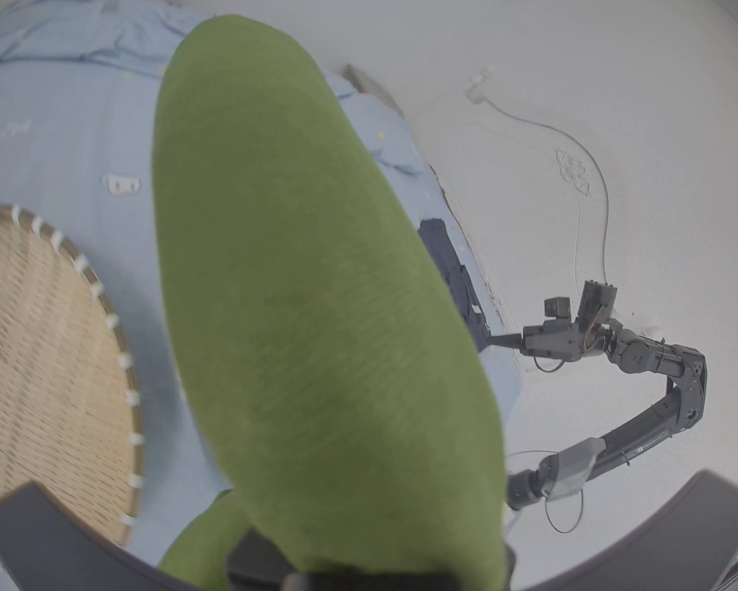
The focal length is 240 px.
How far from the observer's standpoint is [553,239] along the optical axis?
2.697 feet

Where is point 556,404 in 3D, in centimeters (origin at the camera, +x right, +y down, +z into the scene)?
(77.4, 45.4, 80.6)

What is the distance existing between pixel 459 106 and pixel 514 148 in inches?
15.85

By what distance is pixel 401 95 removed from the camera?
1344mm

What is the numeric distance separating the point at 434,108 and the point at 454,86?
6.73 inches

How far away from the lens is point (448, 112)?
1070 mm

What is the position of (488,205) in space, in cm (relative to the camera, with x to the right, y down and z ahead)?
(54.1, -40.7, 99.6)

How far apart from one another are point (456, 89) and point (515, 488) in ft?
5.492

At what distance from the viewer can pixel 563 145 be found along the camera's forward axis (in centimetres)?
73.6

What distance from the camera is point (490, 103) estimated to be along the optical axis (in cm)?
91.4

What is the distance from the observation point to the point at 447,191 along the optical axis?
1.130 meters

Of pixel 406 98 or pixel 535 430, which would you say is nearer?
pixel 535 430

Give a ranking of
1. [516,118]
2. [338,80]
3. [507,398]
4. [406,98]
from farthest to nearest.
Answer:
1. [406,98]
2. [516,118]
3. [507,398]
4. [338,80]

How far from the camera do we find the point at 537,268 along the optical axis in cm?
87.7

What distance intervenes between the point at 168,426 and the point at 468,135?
55.63 inches

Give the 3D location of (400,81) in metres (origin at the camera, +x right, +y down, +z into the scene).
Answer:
(0.219, -1.476, 1.336)

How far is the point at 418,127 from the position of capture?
1.200 metres

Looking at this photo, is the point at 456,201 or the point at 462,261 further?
the point at 456,201

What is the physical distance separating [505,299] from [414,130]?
40.87 inches

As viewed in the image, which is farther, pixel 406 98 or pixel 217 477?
pixel 406 98

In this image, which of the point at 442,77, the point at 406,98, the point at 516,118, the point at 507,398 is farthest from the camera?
the point at 406,98

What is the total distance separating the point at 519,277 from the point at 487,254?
17.4 cm

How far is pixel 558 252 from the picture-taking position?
813mm
